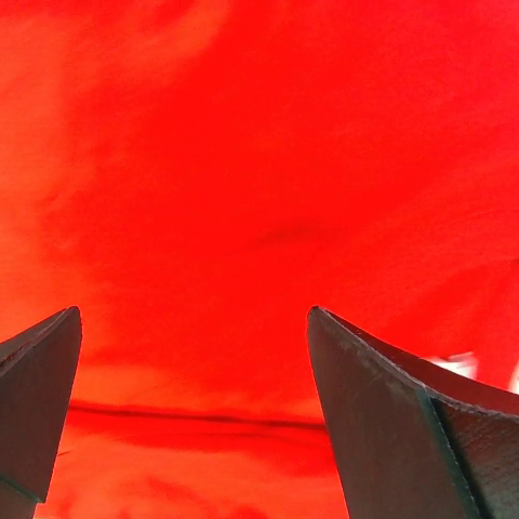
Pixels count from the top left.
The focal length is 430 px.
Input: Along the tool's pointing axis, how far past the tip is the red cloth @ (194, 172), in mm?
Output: 59 millimeters ahead.
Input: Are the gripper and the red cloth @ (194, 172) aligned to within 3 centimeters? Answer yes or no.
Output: yes
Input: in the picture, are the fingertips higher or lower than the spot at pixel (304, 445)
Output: In the picture, the fingertips appear higher than the spot at pixel (304, 445).
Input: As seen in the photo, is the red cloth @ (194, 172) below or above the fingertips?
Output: The red cloth @ (194, 172) appears above the fingertips in the photo.
